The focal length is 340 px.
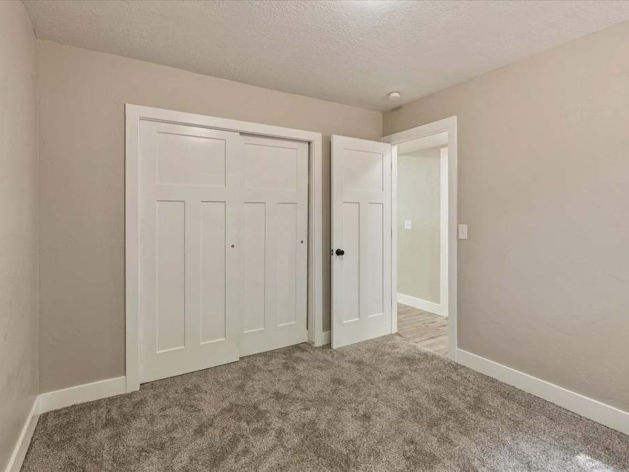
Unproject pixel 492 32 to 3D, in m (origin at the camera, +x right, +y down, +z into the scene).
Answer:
(1.08, -1.23, 2.00)

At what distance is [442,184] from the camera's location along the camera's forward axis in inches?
175

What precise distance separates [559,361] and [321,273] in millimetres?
1952

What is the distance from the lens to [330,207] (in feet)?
10.8

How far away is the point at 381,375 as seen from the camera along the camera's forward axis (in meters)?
2.63

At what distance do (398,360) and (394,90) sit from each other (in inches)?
93.5

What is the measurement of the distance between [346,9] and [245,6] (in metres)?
0.54

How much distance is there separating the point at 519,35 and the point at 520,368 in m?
2.26

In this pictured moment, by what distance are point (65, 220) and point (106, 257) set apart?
0.34m

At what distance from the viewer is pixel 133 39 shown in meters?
2.17

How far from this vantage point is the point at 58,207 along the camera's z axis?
7.28 ft

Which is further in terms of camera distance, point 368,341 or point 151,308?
point 368,341

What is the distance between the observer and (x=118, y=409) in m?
2.19

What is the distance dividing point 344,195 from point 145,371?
2197 mm

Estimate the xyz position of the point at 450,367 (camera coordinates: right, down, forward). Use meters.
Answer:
(1.13, 1.09, 2.76)

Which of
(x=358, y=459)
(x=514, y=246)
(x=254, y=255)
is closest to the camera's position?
(x=358, y=459)

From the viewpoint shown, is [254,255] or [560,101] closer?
[560,101]

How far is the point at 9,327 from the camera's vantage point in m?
1.57

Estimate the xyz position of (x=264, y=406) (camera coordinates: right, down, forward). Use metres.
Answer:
(-0.32, 1.10, 2.19)

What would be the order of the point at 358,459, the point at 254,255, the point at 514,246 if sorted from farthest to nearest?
the point at 254,255 > the point at 514,246 > the point at 358,459

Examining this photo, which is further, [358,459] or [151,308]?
[151,308]

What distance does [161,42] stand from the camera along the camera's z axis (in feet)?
7.23

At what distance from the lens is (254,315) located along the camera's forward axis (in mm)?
3034
